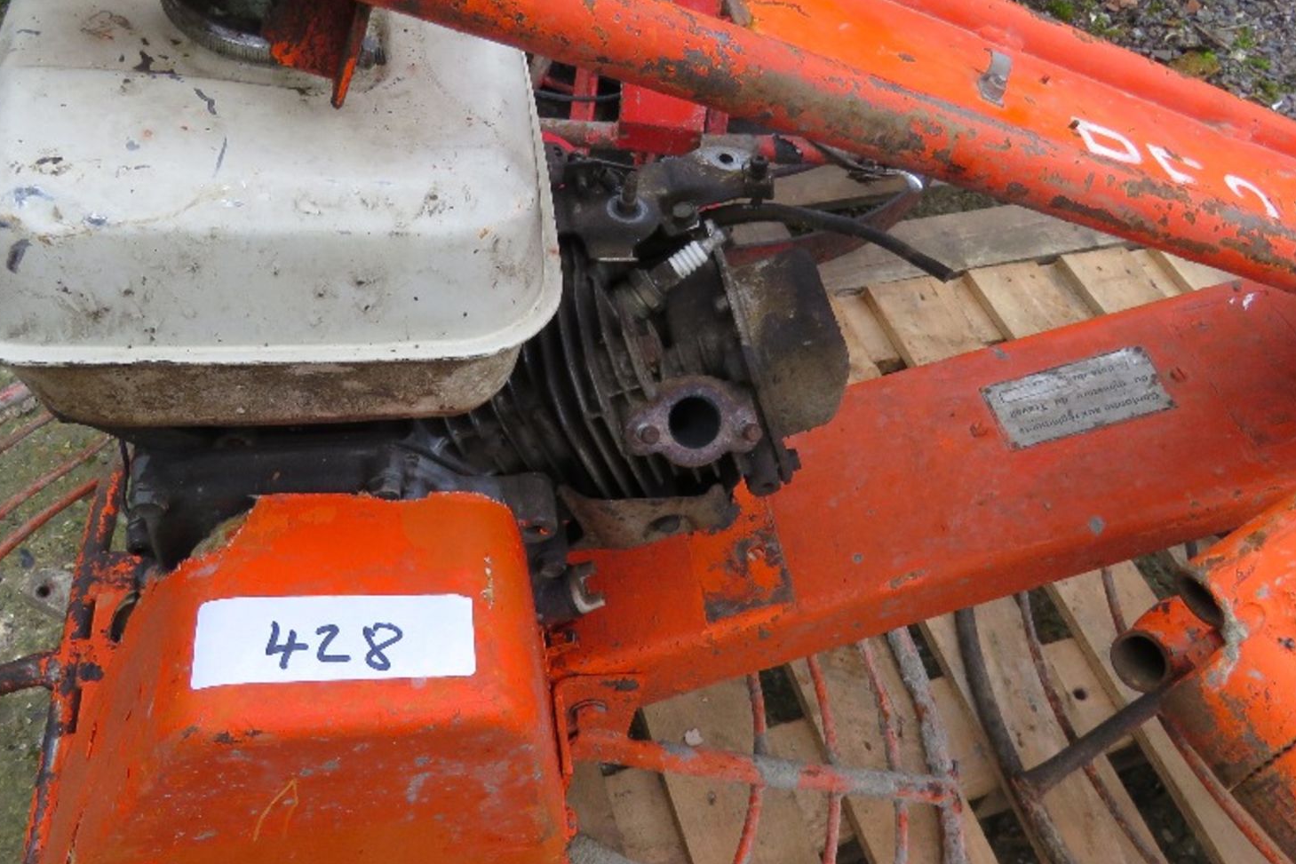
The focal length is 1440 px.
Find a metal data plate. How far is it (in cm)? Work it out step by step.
Location: (1078, 396)
Edge pixels: (996, 416), (1158, 379)
Apparent span = √((1158 − 996)² + (416 − 379)²) = 166 px
Real span ≈ 10.3 cm
Depth = focal length × real span / apparent span = 1440 × 10.3 / 166 = 89.3 cm
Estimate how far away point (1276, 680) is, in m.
0.694
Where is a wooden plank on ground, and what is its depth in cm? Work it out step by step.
Location: (964, 243)
Edge pixels: (821, 267), (1117, 236)
Apparent span = √((1117 − 821)² + (267 − 236)²) = 298 px
Real span ≈ 28.7 cm
Depth = focal length × real span / apparent span = 1440 × 28.7 / 298 = 138.7 cm
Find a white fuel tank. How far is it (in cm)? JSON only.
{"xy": [239, 217], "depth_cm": 58.1}
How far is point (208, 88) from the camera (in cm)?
61.1
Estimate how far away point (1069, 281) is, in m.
1.356
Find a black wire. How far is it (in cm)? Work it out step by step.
Location: (832, 225)
Edge pixels: (703, 210), (958, 272)
Apparent span = √((958 − 703)² + (272 − 210)²) = 262 px
Real span ≈ 14.9 cm
Depth = focal length × real span / apparent span = 1440 × 14.9 / 262 = 81.9 cm
